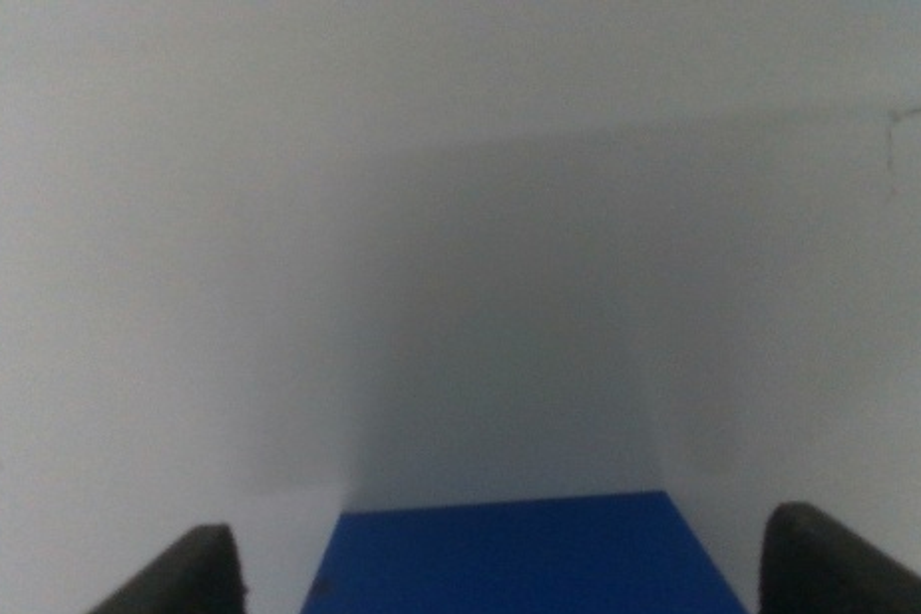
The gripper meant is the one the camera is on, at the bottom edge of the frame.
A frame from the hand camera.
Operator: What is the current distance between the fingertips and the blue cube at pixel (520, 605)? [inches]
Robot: 0.2 in
